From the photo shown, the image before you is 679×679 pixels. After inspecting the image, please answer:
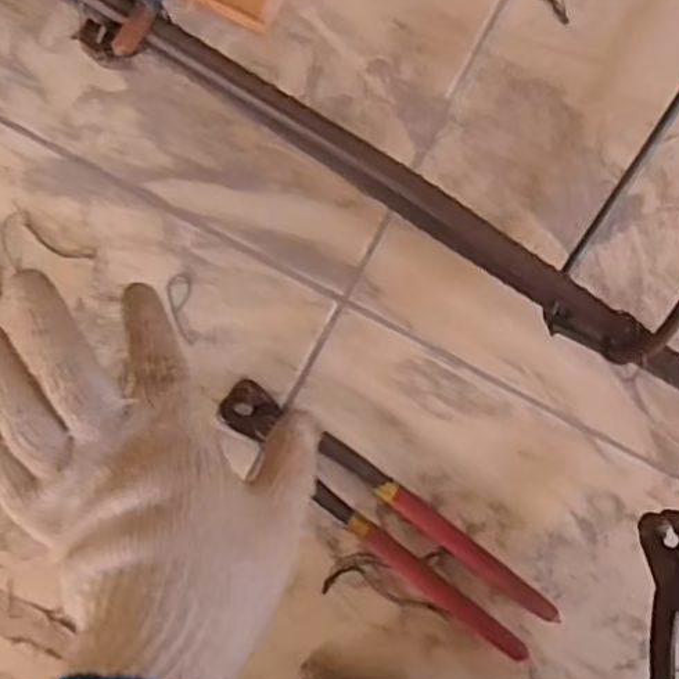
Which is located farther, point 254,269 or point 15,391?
point 254,269

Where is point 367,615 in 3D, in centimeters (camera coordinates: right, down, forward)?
(1.8, 16.0, 45.6)

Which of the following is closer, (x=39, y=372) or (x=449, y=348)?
(x=39, y=372)

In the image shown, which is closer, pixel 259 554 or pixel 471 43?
pixel 259 554

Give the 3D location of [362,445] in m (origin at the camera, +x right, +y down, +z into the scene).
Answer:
(0.014, 0.060, 0.443)

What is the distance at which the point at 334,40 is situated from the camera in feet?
1.386

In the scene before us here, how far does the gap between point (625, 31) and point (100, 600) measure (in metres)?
0.392

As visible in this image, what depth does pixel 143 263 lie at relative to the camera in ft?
1.426

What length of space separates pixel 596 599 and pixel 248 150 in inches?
13.02

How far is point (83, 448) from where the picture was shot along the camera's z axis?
35.0 cm

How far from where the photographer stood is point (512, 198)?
429mm

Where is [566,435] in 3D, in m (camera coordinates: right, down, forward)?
(0.132, 0.056, 0.442)

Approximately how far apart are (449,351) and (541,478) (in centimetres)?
9.2

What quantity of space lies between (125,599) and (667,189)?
351mm

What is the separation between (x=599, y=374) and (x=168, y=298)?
24.9cm

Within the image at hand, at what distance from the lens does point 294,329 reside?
43.8 cm

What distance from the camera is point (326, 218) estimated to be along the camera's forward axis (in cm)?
43.0

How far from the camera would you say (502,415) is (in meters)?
0.440

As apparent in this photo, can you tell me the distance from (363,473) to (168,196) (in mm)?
189

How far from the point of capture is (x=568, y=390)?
44.0 cm

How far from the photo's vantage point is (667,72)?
1.371 feet
